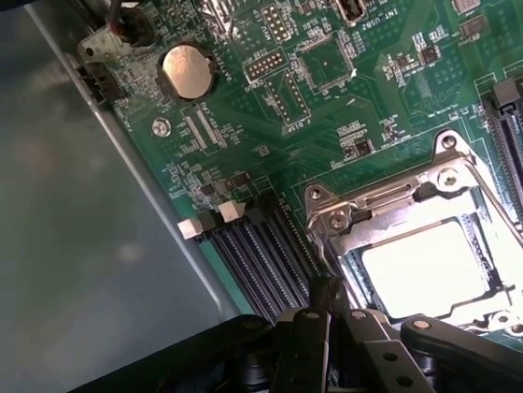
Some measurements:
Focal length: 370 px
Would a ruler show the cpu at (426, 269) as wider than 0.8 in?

yes

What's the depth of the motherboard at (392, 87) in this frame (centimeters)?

13.5 cm

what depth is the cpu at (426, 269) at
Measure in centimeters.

15.1 cm

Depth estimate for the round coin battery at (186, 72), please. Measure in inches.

5.5 in

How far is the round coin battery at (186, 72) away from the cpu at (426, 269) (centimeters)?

12.4 cm

